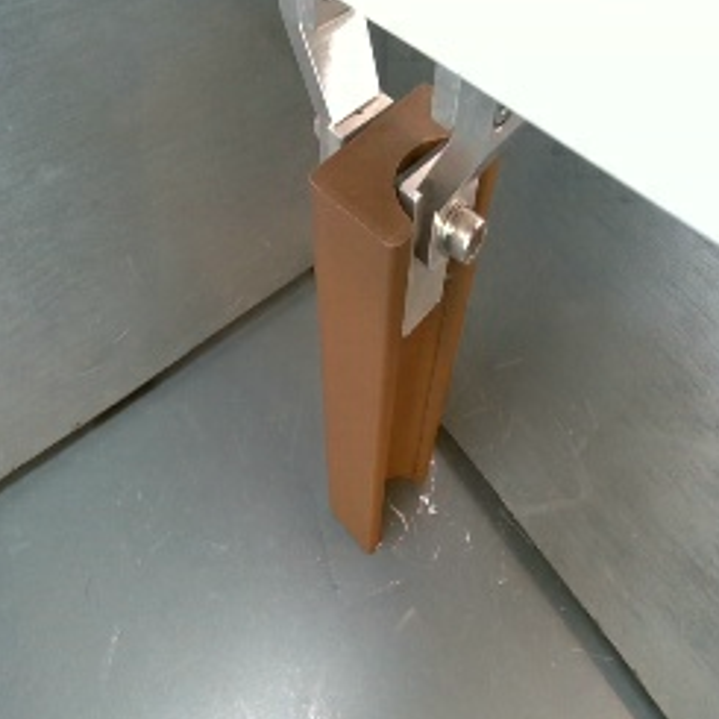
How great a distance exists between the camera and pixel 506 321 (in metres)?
0.229

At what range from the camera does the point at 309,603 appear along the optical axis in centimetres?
21.4

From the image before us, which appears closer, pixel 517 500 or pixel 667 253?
pixel 667 253

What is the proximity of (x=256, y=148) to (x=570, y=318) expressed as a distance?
19.1cm

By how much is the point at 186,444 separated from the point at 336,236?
15.9cm

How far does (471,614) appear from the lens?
211 millimetres

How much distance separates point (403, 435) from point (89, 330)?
173mm

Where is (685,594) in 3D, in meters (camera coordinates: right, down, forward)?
(0.130, 0.070, 0.181)

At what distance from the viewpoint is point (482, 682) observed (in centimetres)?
19.8

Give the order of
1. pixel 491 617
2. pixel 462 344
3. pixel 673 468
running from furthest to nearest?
pixel 462 344 → pixel 491 617 → pixel 673 468

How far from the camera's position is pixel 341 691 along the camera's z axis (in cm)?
19.7

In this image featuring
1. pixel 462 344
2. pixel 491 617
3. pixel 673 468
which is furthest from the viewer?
pixel 462 344

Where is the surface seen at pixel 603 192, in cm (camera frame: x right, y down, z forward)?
(11.1, -5.7, 21.0)

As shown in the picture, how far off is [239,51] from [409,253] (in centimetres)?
20.0

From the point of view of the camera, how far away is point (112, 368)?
0.252 m

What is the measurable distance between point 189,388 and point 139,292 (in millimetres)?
49

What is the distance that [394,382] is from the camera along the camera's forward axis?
0.523 ft

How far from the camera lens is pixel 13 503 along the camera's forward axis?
0.772 feet

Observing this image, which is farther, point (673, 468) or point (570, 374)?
point (570, 374)

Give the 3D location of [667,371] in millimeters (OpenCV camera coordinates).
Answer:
(128, 4, 190)

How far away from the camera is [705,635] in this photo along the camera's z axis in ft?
0.581

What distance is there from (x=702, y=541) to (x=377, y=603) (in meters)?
0.135

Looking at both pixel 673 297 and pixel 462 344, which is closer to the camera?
pixel 673 297
